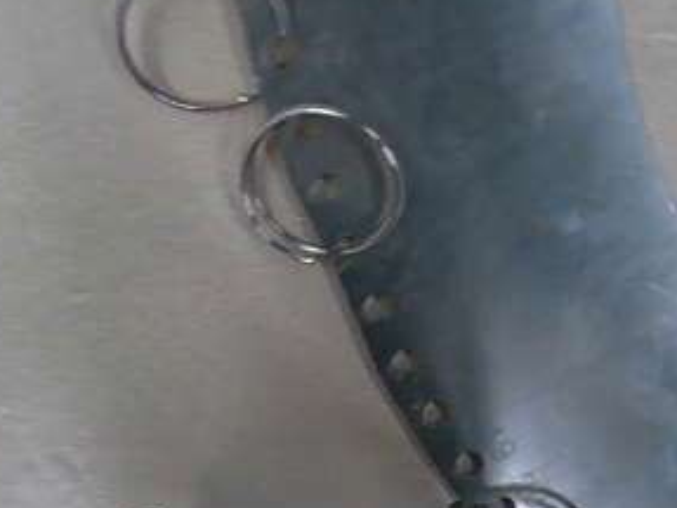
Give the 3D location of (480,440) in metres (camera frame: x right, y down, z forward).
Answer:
(0.022, 0.030, 0.159)

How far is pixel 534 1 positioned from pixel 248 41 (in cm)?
4.1

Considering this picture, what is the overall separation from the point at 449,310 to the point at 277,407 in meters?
0.030

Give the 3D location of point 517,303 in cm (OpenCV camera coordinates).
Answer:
(2.7, 0.8, 15.5)

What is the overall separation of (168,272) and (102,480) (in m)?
0.035

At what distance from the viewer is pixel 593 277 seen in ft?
0.508

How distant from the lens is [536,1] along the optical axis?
148mm

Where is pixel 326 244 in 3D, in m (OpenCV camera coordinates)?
(-0.002, -0.001, 0.152)

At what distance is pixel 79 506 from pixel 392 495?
0.050m

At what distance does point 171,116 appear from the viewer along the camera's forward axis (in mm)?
149

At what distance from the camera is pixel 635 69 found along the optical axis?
5.91 inches

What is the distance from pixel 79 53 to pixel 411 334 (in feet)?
0.205

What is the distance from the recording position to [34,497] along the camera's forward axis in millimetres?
158

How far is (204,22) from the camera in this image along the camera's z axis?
14.7 centimetres

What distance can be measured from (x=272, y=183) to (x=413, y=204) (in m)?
0.021

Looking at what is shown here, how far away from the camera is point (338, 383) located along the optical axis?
0.514ft

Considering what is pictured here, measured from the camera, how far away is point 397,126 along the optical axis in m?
0.149

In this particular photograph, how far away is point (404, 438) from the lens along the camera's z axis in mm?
158
